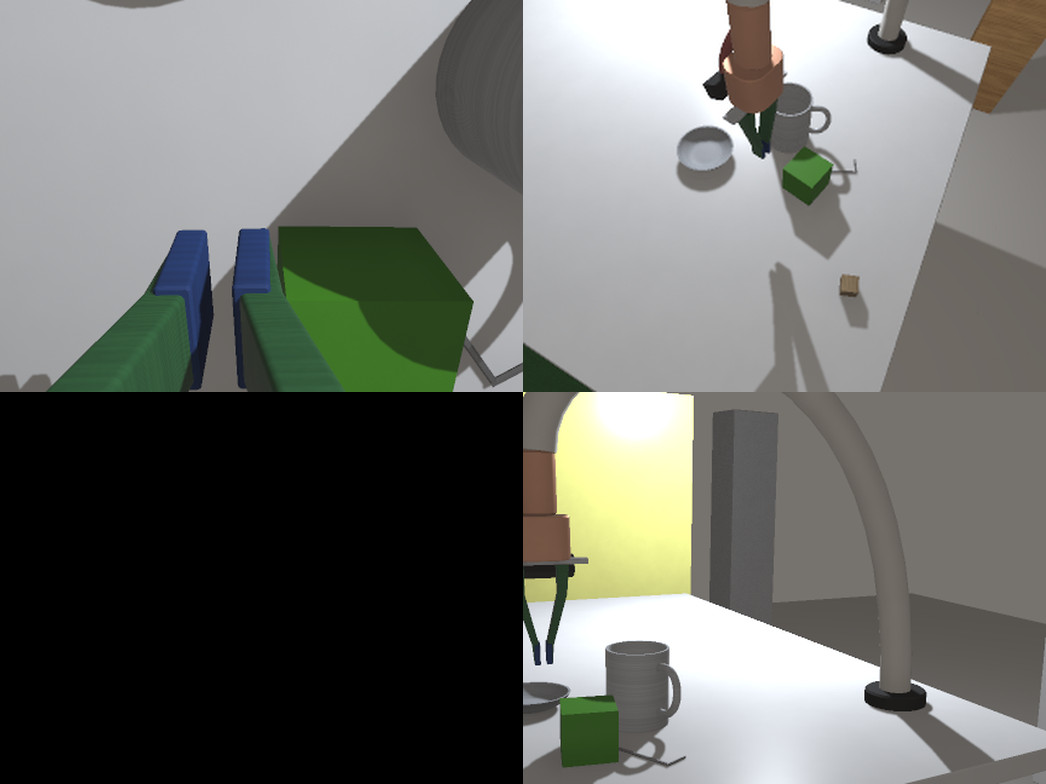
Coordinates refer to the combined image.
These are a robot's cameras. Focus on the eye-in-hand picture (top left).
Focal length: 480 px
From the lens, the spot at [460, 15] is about 7.0 inches away.
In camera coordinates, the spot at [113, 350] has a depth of 2.6 inches.
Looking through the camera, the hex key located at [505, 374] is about 9.1 inches away.
